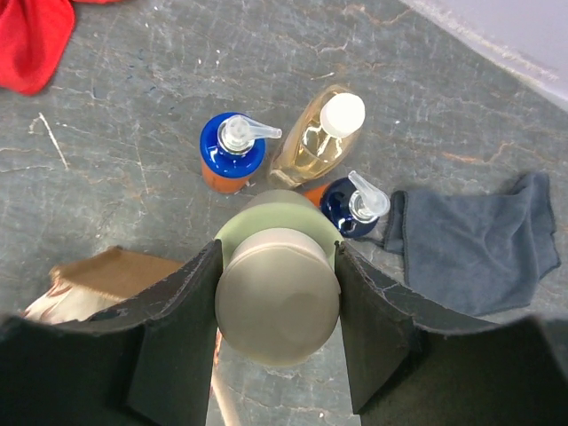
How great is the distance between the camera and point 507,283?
19.09 inches

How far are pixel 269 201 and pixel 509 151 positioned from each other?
1.639ft

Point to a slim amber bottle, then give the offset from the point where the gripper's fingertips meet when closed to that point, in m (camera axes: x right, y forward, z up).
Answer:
[316,138], offset (0.028, 0.133, 0.079)

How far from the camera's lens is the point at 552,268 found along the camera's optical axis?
0.507 meters

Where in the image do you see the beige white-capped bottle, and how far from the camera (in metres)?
(276, 297), 0.123 metres

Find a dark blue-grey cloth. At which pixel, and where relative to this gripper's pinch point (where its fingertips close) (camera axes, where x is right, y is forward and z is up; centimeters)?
[479,245], offset (26.8, 31.9, -2.6)

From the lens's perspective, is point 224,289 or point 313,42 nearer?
point 224,289

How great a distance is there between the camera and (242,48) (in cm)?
43.0

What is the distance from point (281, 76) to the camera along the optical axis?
439 mm

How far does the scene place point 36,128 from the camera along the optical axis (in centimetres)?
37.7

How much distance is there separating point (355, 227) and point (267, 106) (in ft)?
0.706

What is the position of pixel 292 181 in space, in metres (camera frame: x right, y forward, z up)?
(0.009, 0.366, 0.034)

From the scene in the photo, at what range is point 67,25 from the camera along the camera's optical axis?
0.383 metres

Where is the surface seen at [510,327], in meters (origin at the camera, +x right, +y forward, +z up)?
(0.025, 0.038, -0.013)

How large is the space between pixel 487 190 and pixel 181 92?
439mm

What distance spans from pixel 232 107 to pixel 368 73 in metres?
0.191

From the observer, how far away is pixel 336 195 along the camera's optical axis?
11.84 inches

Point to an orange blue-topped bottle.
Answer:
[232,157]

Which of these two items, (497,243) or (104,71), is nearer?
(104,71)

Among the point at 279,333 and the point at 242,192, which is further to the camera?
the point at 242,192

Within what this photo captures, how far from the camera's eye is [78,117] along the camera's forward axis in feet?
1.268
